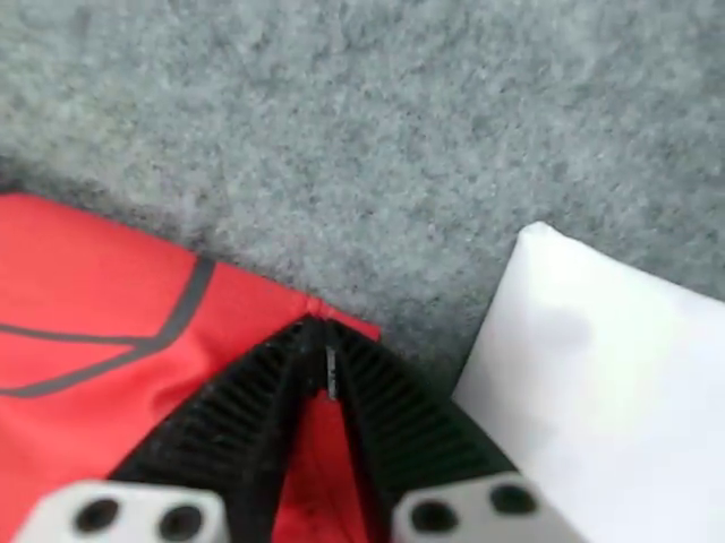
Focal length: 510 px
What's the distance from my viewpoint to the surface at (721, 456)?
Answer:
4.4 in
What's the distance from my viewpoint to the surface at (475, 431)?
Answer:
3.6 in
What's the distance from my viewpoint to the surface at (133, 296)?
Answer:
4.4 in
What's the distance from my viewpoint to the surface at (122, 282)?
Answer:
4.4 in
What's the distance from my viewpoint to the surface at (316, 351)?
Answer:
4.6 in
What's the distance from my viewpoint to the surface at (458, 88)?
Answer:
4.1 in
